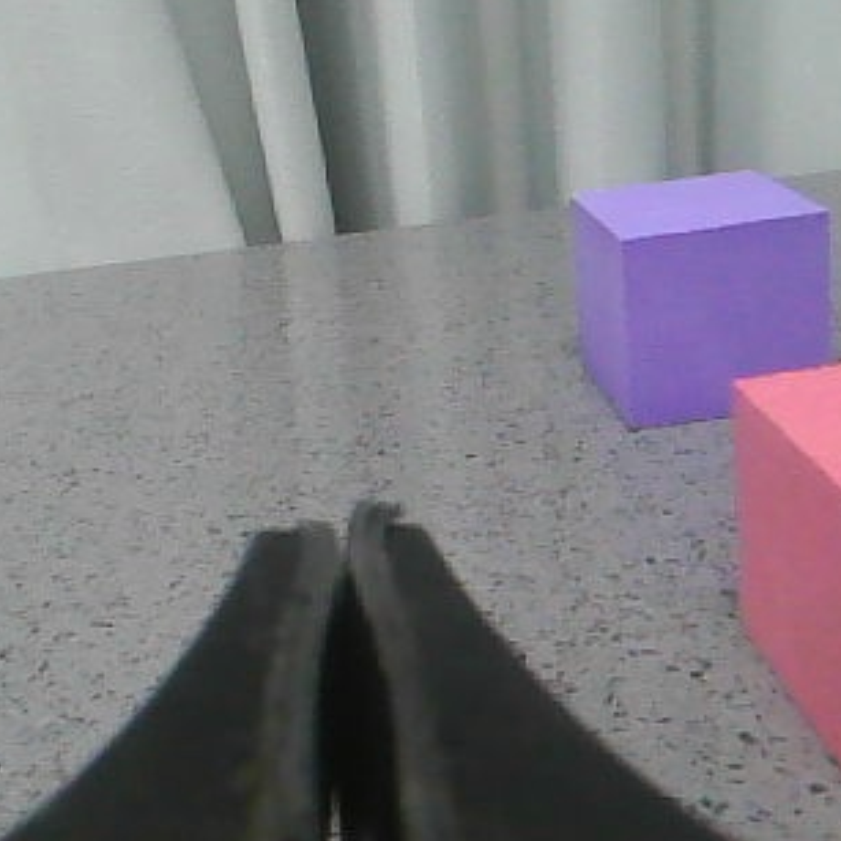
Give your best guess for how wide the purple block is.
A) 1.9 centimeters B) 3.8 centimeters C) 15.5 centimeters D) 7.7 centimeters
=> D)
Estimate how far from the lens the purple block is.
A) 38.5 centimeters B) 18.3 centimeters
=> A)
